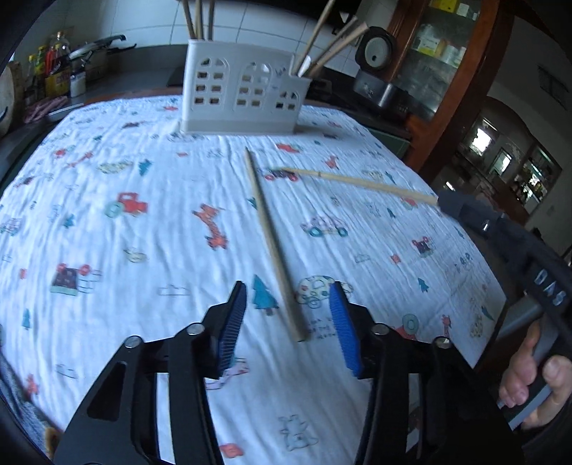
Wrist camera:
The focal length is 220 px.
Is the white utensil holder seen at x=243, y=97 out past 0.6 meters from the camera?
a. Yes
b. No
b.
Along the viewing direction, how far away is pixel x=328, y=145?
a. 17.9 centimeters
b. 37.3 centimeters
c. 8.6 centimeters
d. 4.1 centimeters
b.
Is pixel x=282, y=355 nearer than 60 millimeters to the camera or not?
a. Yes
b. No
b.
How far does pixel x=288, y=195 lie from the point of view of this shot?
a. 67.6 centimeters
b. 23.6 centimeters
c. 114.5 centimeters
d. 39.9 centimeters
b.
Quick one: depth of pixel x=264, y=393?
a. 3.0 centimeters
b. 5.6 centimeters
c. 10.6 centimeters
c.
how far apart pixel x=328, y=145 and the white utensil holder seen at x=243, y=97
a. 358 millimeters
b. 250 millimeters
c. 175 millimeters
c.
